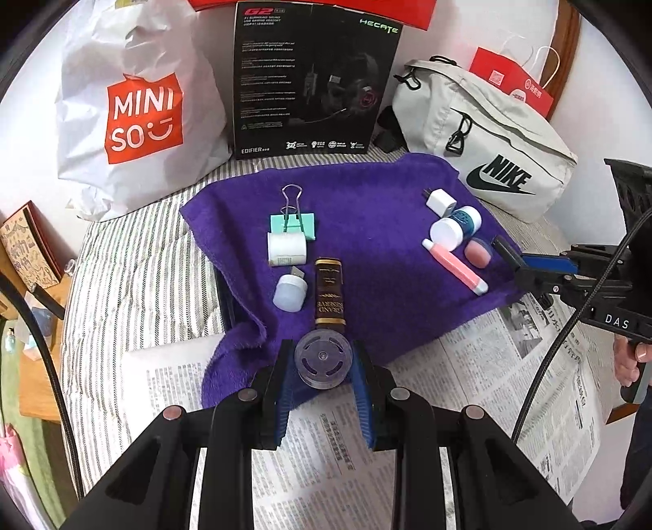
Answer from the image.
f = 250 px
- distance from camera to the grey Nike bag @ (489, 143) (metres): 0.27
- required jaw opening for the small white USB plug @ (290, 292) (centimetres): 2
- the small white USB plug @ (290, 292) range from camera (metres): 0.18
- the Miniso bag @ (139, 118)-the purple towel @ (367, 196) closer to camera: Miniso bag
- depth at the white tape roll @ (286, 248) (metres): 0.20
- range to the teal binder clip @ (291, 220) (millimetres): 227
